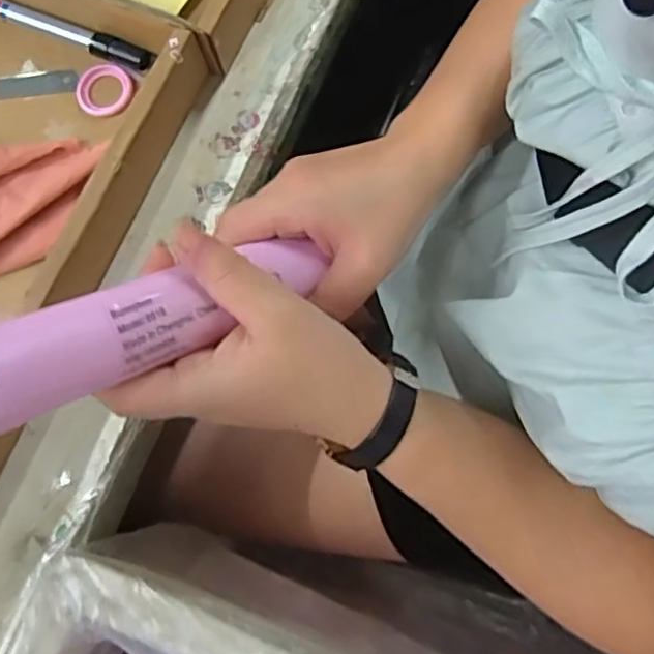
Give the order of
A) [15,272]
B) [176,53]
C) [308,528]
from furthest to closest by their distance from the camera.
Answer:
1. [308,528]
2. [15,272]
3. [176,53]

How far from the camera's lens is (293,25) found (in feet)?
1.418

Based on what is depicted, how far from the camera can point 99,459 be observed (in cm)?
41.2

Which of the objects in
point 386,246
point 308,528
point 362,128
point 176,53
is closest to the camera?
point 386,246

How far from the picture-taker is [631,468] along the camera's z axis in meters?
0.272

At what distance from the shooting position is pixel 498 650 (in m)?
0.632

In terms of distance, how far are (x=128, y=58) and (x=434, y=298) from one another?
0.253 meters

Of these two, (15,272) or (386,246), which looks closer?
(386,246)

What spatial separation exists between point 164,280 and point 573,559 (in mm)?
219

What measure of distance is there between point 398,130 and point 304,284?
0.097 meters

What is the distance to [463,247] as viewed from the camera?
16.15 inches

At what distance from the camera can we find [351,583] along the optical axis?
26.08 inches

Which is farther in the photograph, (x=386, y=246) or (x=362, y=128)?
(x=362, y=128)

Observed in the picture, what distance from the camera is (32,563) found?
398 millimetres

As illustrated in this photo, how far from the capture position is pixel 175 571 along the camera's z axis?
17.51 inches

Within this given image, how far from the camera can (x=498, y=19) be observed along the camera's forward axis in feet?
1.200

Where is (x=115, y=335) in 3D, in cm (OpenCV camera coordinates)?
(-8.1, 0.1, 26.3)

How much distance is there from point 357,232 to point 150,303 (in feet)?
0.337

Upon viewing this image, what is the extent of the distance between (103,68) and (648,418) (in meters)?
0.371

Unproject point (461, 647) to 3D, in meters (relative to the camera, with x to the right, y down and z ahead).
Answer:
(0.107, 0.248, 0.638)

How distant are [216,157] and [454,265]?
6.50 inches

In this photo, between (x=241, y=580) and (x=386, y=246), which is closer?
(x=386, y=246)

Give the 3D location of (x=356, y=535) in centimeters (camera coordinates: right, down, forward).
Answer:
(2.0, 14.5, 55.3)
